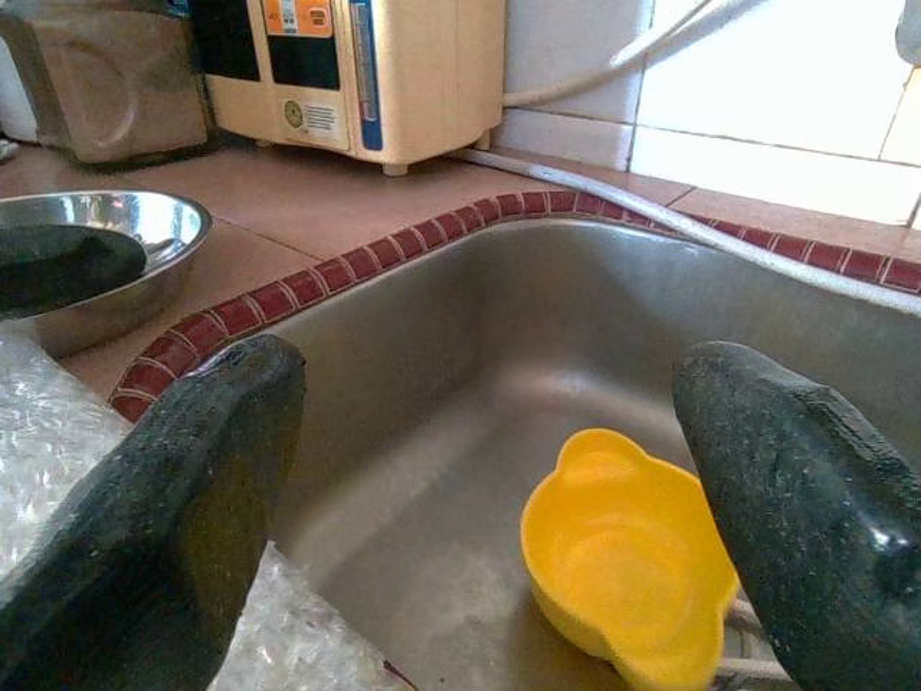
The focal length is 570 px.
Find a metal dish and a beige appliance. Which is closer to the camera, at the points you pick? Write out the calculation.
Metal dish: at (167, 223), depth ≈ 28.4 cm
Beige appliance: at (389, 82), depth ≈ 36.3 cm
Depths: 28.4 < 36.3
Closer: metal dish
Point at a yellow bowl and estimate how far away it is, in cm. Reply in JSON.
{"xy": [635, 579], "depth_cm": 29.6}
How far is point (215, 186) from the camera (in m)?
0.418
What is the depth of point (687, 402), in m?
0.096
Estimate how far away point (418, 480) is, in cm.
36.9
